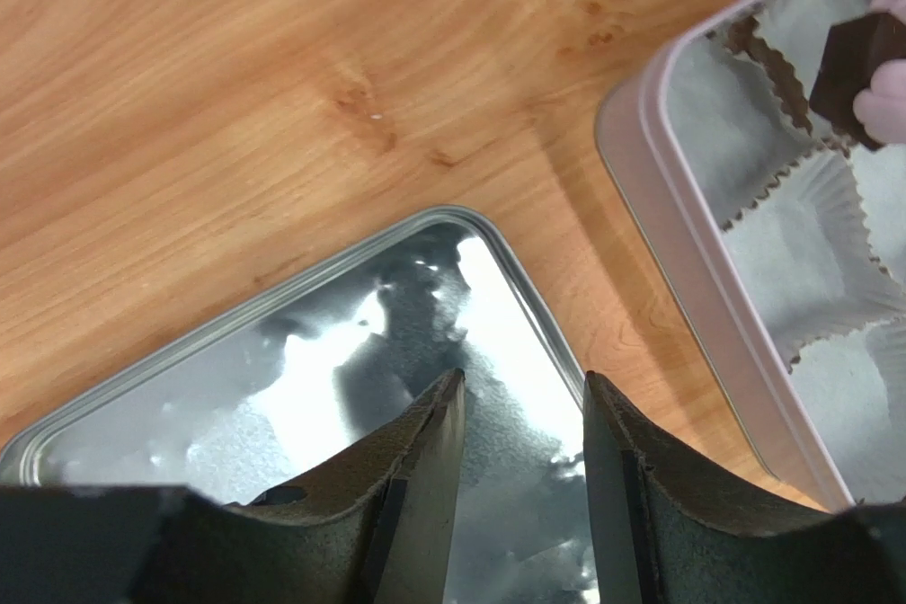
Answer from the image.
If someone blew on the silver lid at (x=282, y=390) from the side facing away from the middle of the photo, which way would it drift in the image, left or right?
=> right
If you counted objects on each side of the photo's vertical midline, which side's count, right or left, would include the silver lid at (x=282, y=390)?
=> left
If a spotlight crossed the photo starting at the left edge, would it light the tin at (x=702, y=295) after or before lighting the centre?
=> after
